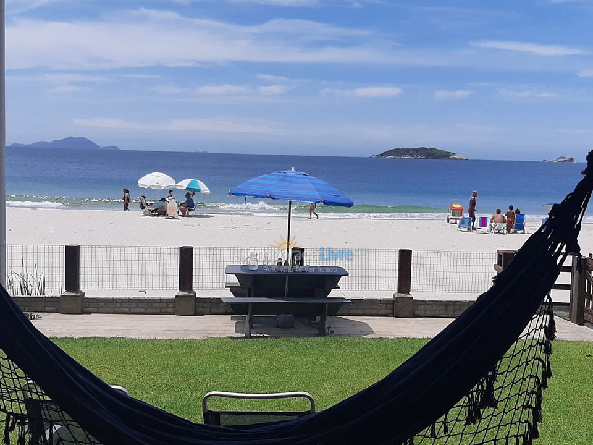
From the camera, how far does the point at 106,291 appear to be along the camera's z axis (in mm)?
9834

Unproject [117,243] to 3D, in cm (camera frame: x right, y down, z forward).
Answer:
(-426, 51, 1704)

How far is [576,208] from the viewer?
2360 mm

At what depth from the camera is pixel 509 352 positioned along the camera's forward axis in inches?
252

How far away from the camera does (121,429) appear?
2450mm

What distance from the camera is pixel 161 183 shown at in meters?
30.5

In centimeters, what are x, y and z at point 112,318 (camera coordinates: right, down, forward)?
(-215, 112, 833)

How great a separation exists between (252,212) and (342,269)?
2378 centimetres

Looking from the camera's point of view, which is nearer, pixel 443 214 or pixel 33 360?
pixel 33 360

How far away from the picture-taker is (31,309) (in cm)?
855

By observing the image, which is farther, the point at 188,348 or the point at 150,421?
the point at 188,348

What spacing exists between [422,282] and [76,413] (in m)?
9.21

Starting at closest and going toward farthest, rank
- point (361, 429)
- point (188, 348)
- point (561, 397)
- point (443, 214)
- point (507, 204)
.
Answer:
point (361, 429) → point (561, 397) → point (188, 348) → point (443, 214) → point (507, 204)

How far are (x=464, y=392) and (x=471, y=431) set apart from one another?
245cm

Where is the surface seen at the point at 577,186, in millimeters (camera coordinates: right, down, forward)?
(956, -123, 2427)

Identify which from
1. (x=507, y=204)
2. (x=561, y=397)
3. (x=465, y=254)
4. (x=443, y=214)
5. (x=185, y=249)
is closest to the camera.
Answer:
(x=561, y=397)

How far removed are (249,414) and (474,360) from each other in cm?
129

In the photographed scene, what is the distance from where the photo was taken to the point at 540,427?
453 cm

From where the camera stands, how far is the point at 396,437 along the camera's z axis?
7.42 feet

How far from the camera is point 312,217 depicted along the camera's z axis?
95.1 ft

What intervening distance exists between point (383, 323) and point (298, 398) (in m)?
3.30

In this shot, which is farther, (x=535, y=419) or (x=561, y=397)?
(x=561, y=397)

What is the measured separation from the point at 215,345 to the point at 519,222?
60.2 ft
